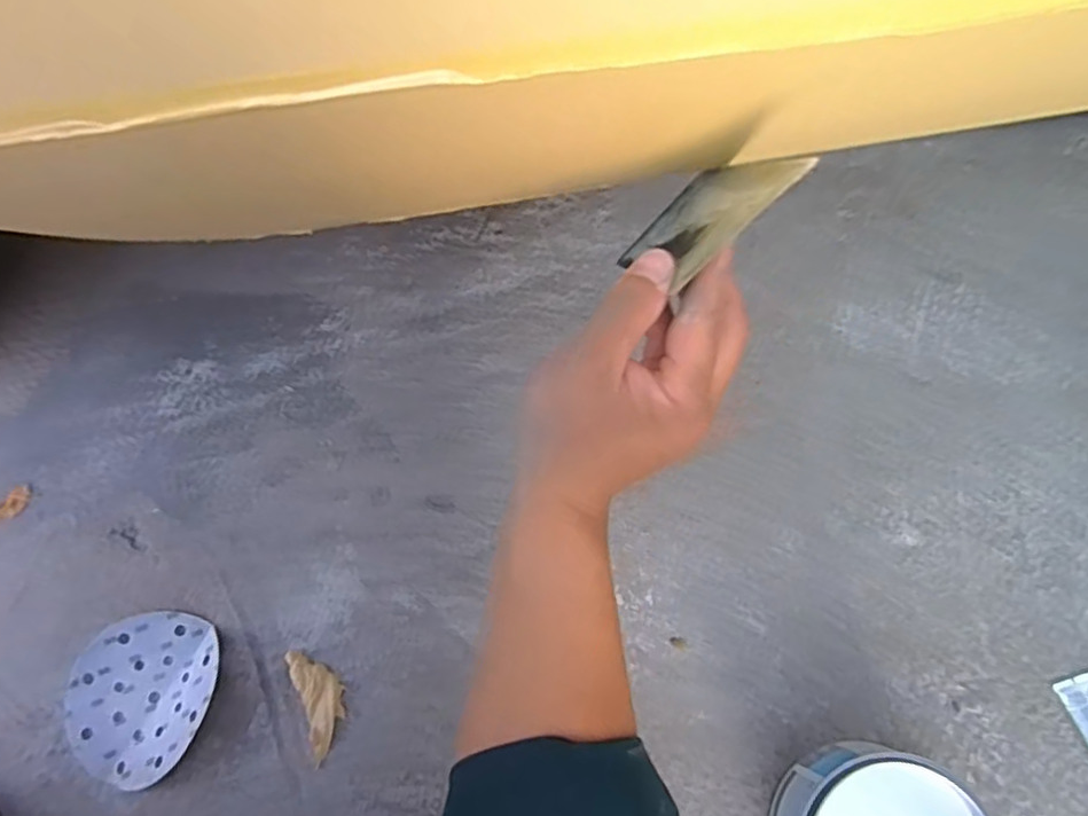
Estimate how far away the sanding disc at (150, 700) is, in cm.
58.5
